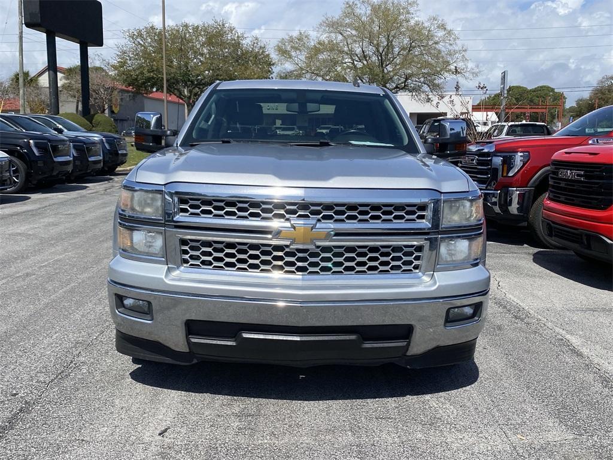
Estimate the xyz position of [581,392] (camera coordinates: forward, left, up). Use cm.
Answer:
(344, -162, -95)

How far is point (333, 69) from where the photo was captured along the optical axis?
147ft

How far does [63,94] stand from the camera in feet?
195

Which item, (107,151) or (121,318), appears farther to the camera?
(107,151)

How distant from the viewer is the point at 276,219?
2852 mm

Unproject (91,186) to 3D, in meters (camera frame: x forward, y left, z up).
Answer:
(14.94, 5.48, 1.11)

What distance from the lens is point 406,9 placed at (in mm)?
42906

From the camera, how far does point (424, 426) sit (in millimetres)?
2998

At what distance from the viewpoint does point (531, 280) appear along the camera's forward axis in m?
6.06

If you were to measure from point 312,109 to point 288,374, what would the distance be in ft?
6.77

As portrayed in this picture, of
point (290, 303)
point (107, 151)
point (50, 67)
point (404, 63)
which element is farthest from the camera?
point (404, 63)

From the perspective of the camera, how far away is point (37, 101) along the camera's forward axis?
48.3 metres

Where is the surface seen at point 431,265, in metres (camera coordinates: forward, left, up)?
(2.98, -0.64, -0.18)

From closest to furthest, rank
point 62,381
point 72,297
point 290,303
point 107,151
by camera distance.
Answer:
point 290,303, point 62,381, point 72,297, point 107,151

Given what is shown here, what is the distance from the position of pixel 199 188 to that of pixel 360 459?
1.49 metres

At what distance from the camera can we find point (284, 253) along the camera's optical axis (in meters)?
2.89

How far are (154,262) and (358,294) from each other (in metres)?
1.03

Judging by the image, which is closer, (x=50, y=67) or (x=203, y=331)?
(x=203, y=331)

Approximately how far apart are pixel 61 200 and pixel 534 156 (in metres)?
9.10

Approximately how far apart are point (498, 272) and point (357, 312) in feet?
12.9

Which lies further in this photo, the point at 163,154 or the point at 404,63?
the point at 404,63

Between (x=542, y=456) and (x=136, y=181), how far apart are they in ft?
7.85

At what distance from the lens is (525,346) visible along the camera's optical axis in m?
4.13
